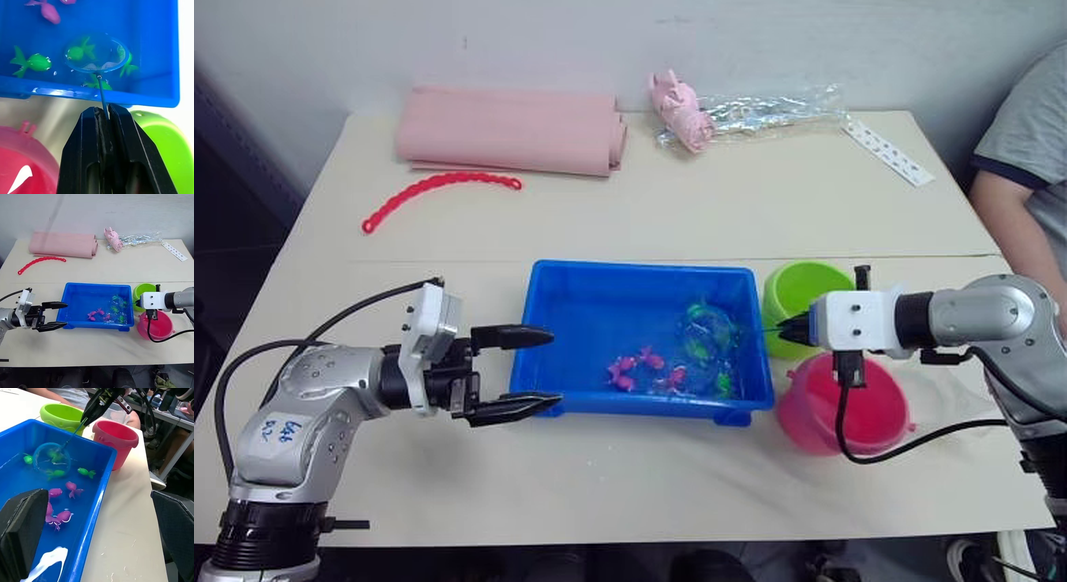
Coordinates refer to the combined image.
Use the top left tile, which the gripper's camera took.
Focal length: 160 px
How far is the point at (52, 64) from me, looking through this camera? Tell me briefly.
The depth is 0.176 meters.

What depth does the camera see the green fish located at (78, 53) at? Tell me briefly.
Looks like 0.176 meters.

Between the point at (35, 87) and the point at (55, 66), what's closest to the camera? Tell me briefly.
The point at (35, 87) is in front.

